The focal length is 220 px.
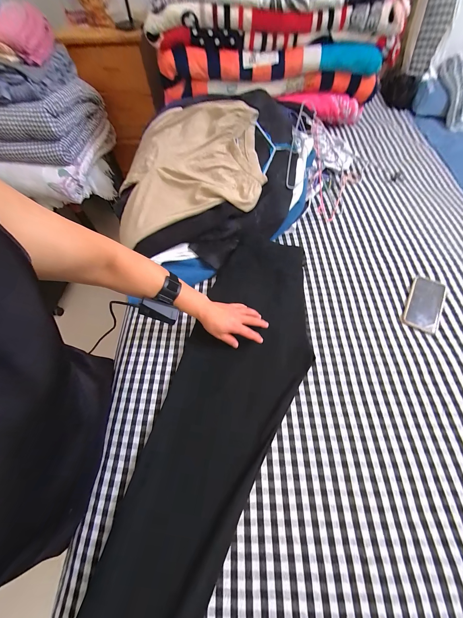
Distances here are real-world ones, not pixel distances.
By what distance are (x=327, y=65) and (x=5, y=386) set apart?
1.35 meters

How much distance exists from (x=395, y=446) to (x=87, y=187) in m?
1.69

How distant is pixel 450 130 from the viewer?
96.7cm

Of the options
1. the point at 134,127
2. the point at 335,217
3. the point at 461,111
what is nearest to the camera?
the point at 335,217

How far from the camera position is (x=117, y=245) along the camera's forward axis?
15.23 inches

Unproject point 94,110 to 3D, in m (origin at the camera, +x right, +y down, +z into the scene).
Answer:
(-0.714, -1.032, 1.164)

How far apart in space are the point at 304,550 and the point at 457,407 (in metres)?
0.43

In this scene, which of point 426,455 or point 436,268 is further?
point 436,268

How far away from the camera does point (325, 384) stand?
523 millimetres

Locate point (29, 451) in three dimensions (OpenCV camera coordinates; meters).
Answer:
(-0.199, 0.140, 0.220)

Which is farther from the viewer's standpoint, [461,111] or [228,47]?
[461,111]

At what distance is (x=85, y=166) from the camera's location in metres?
1.18

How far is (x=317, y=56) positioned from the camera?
833 mm

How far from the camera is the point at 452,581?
1.179 ft

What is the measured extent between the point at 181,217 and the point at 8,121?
37.38 inches

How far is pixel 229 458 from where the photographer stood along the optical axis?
0.49m

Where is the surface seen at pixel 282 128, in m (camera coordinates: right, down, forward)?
(0.172, -0.615, 0.763)

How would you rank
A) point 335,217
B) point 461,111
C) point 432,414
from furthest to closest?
point 461,111 → point 335,217 → point 432,414

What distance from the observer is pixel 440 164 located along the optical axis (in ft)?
2.66

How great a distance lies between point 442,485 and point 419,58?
165.0 centimetres

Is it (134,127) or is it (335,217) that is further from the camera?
(134,127)

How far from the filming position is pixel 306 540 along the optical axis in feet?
1.28

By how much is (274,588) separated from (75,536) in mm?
374
